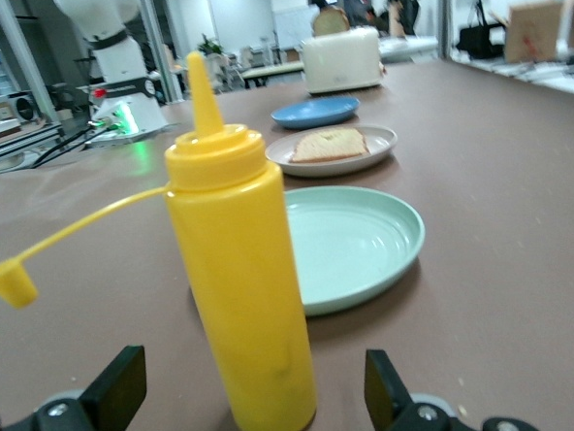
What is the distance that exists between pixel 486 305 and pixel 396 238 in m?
0.097

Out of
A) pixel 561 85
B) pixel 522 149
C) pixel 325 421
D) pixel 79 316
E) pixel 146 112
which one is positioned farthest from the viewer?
pixel 146 112

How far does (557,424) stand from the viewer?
173 millimetres

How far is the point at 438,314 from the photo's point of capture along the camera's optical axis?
24.8 centimetres

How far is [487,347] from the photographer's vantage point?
21.9 cm

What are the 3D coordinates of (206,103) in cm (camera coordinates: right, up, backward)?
(-2.8, 3.9, -13.2)

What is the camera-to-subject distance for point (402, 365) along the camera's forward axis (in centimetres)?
21.7

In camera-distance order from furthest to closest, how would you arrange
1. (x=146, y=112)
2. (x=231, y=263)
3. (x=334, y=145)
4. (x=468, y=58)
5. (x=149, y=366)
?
1. (x=468, y=58)
2. (x=146, y=112)
3. (x=334, y=145)
4. (x=149, y=366)
5. (x=231, y=263)

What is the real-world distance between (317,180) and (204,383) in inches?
13.26

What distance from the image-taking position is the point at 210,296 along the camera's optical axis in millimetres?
141

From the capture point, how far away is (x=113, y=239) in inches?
17.54

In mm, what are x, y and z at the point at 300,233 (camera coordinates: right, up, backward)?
(13, -18, -369)

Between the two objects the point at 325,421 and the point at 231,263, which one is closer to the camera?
the point at 231,263

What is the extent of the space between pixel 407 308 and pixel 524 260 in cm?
10.5

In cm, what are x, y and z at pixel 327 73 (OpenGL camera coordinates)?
(12.3, 43.6, -115.4)

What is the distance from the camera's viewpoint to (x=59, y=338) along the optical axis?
29.2 cm

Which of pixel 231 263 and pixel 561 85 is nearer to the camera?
pixel 231 263

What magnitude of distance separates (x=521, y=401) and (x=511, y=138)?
456 millimetres

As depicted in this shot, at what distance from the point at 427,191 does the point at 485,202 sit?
6.4cm

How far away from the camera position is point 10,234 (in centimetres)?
51.8

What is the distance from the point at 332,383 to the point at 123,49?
1035mm

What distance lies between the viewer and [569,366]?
0.199 m

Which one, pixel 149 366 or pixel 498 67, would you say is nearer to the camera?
pixel 149 366
